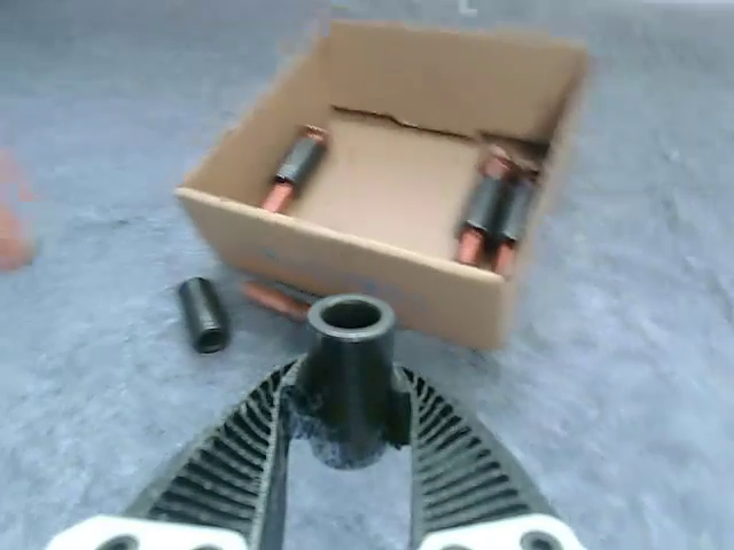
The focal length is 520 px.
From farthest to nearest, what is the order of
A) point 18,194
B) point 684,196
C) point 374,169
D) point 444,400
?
point 18,194
point 374,169
point 684,196
point 444,400

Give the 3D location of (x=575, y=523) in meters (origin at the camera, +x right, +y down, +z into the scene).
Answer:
(0.066, 0.083, 0.175)

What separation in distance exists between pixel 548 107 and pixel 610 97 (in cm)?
6.7

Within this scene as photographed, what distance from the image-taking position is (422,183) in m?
0.286

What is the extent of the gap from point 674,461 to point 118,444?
21.6 centimetres

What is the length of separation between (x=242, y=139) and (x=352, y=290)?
0.331 feet

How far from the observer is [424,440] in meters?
0.095

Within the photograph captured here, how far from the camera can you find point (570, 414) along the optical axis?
0.198 m

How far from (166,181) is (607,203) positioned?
0.257 m

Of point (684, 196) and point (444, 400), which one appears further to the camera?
point (684, 196)

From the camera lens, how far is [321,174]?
0.303 m

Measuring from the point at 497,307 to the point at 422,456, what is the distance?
0.101 meters

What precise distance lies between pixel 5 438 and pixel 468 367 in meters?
0.205

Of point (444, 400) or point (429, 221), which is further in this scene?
point (429, 221)

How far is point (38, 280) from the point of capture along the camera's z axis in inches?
11.28

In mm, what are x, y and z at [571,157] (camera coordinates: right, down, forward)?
(105, -65, 285)

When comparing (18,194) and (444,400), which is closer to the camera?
(444,400)

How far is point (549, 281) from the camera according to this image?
0.237 m

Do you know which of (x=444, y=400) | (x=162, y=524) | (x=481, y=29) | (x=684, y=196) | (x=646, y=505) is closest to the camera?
(x=162, y=524)

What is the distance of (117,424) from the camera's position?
22.3 cm

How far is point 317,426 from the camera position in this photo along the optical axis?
0.108 metres

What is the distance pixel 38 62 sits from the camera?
1.527 ft

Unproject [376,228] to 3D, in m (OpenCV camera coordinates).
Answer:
(-0.002, -0.025, 0.270)
